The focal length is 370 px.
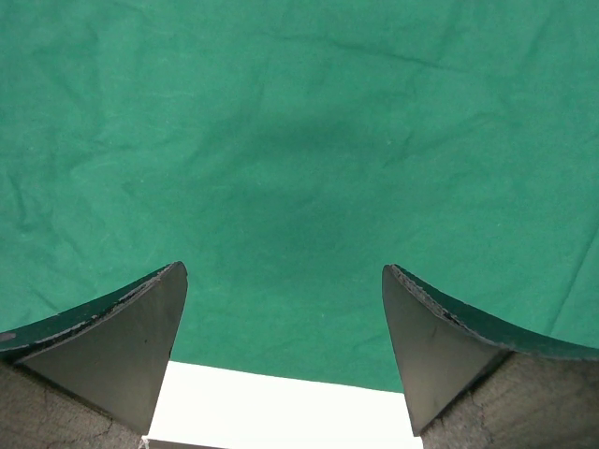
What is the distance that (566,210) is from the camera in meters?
0.308

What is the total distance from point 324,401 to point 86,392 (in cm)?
32.3

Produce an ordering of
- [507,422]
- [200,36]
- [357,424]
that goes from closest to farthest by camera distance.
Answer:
[507,422] < [200,36] < [357,424]

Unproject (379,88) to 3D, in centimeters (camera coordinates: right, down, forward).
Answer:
(6.2, -10.6, 27.6)

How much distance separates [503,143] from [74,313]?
1.016 feet

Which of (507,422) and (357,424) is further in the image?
(357,424)

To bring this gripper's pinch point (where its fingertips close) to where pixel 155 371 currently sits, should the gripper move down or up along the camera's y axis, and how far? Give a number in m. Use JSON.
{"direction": "down", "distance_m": 0.029}

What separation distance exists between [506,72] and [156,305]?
0.293 metres

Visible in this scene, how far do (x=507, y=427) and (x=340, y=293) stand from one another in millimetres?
264

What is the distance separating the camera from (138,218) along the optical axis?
303 millimetres

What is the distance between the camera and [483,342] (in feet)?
0.234

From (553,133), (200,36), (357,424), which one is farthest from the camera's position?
(357,424)

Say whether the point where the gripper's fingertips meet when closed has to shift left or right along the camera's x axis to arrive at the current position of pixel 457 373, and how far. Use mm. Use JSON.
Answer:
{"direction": "right", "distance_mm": 40}

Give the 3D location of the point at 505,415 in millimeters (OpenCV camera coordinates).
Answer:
(36, 32, 63)

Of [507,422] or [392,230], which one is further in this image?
[392,230]

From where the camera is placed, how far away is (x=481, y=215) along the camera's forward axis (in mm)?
308

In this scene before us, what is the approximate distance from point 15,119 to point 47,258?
11.4cm

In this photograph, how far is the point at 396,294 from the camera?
131 millimetres

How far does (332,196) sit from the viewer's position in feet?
0.987

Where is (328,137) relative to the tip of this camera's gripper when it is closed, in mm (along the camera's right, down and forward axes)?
(29, -88, 137)

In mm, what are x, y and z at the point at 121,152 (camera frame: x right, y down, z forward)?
(-138, -60, 286)

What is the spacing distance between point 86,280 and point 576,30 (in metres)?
0.435

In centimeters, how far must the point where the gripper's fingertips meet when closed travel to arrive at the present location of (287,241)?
16.2

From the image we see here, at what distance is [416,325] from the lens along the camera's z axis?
10.8 centimetres

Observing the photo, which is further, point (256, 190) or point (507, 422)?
point (256, 190)

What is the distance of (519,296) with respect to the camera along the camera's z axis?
33.1 centimetres

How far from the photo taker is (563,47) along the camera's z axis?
27.0 cm
